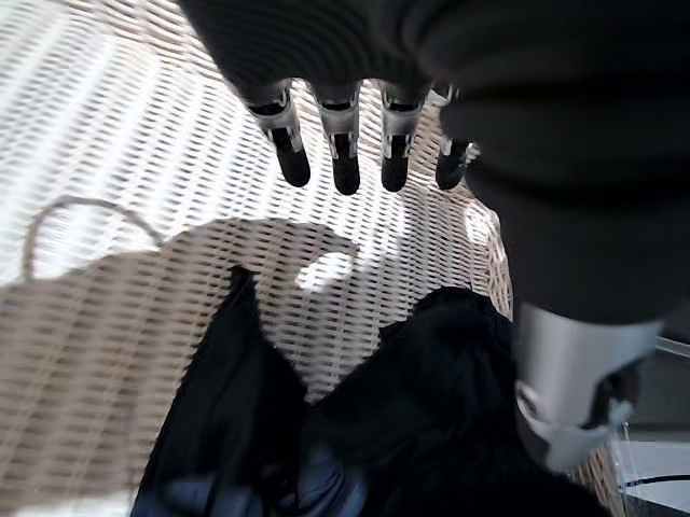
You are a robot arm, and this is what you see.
| depth reading for the spot at pixel 261,46 | 73 millimeters |
| depth to the spot at pixel 130,105 | 229 millimeters |
| measured distance the spot at pixel 261,46 to the spot at pixel 575,347 | 89 millimeters |
| the spot at pixel 464,283 distance from viewpoint | 291 millimeters |
